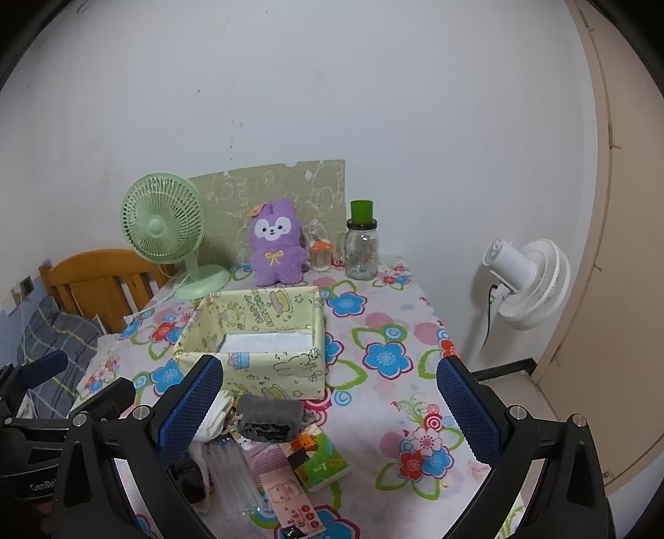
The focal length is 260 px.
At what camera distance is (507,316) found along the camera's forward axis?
60.4 cm

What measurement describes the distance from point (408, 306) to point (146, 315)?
2.035ft

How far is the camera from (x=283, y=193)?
0.645 meters

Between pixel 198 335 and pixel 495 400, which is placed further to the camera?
pixel 198 335

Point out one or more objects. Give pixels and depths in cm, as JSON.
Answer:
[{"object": "yellow cartoon-print fabric box", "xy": [257, 375], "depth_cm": 29.0}, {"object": "green packet", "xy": [324, 462], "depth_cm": 22.4}, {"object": "white floor fan", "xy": [525, 284], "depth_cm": 56.4}, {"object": "green lid", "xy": [362, 210], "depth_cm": 54.6}, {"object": "cotton-swab cup", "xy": [322, 253], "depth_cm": 64.4}, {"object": "green desk fan", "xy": [164, 226], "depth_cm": 44.4}]

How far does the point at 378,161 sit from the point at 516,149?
1.578 feet

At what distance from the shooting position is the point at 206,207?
65.2 cm

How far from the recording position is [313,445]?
0.244 metres

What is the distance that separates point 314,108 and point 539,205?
0.807 m

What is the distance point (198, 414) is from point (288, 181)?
640 millimetres

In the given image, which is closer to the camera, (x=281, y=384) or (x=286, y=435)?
(x=286, y=435)

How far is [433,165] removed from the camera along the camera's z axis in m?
0.612

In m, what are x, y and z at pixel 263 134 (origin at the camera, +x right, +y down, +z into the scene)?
(-0.173, -0.386, 0.565)

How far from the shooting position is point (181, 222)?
18.01 inches

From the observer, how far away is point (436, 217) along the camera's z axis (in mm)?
684

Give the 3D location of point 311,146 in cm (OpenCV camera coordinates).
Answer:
(-4.8, -35.3, 58.9)

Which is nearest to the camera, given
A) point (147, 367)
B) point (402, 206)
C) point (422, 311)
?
point (147, 367)

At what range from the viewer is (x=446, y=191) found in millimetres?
646
